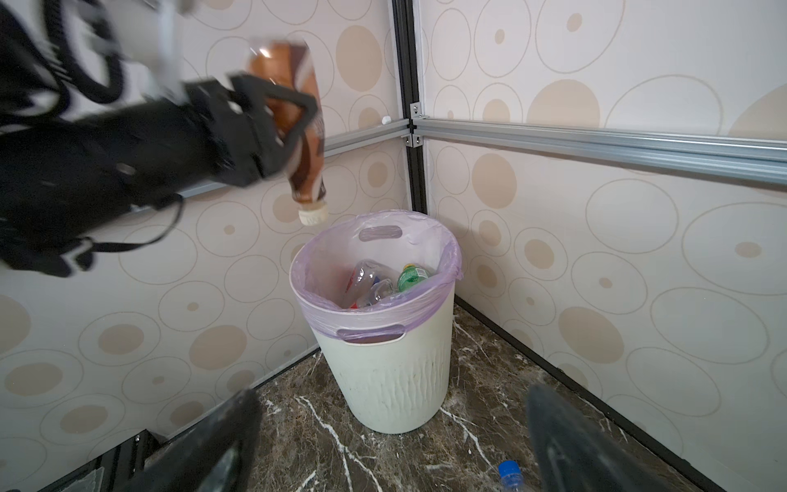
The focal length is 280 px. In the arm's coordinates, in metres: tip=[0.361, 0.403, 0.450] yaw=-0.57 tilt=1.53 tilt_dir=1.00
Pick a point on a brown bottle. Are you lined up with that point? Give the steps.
Brown bottle: pixel (308, 179)
Spot straight below the gripper: below the picture
Error right in the picture ≈ -0.080 m
Error up in the picture ≈ 0.214 m
Picture right, in the arm's axes = (cos(yaw), sin(yaw)) = (cos(-0.57), sin(-0.57)) = (0.842, -0.540)
Picture up, in the arm's axes = (-sin(yaw), cos(yaw)) = (0.540, 0.842)
Move = error right × picture right + error up × picture up = -0.080 × (0.842, -0.540) + 0.214 × (0.540, 0.842) = (0.048, 0.223) m
New position = tip + move = (0.361, 0.403) + (0.048, 0.223) = (0.409, 0.626) m
Distance to move = √(0.048² + 0.223²) = 0.228 m
Lined up (within 0.02 m)? 0.228 ≥ 0.02, so no
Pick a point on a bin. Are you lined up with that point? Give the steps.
Bin: pixel (396, 375)
Spot straight below the gripper: below the picture
Error right in the picture ≈ -0.022 m
Error up in the picture ≈ 0.202 m
Picture right, in the arm's axes = (cos(yaw), sin(yaw)) = (cos(-0.57), sin(-0.57)) = (0.842, -0.540)
Picture up, in the arm's axes = (-sin(yaw), cos(yaw)) = (0.540, 0.842)
Move = error right × picture right + error up × picture up = -0.022 × (0.842, -0.540) + 0.202 × (0.540, 0.842) = (0.091, 0.182) m
New position = tip + move = (0.361, 0.403) + (0.091, 0.182) = (0.452, 0.585) m
Distance to move = √(0.091² + 0.182²) = 0.203 m
Lined up (within 0.02 m)? 0.203 ≥ 0.02, so no
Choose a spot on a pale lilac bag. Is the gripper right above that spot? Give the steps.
Pale lilac bag: pixel (324, 256)
Spot straight below the gripper: below the picture
Error right in the picture ≈ -0.141 m
Error up in the picture ≈ 0.378 m
Picture right, in the arm's axes = (cos(yaw), sin(yaw)) = (cos(-0.57), sin(-0.57)) = (0.842, -0.540)
Picture up, in the arm's axes = (-sin(yaw), cos(yaw)) = (0.540, 0.842)
Move = error right × picture right + error up × picture up = -0.141 × (0.842, -0.540) + 0.378 × (0.540, 0.842) = (0.085, 0.394) m
New position = tip + move = (0.361, 0.403) + (0.085, 0.394) = (0.446, 0.797) m
Distance to move = √(0.085² + 0.394²) = 0.403 m
Lined up (within 0.02 m)? 0.403 ≥ 0.02, so no
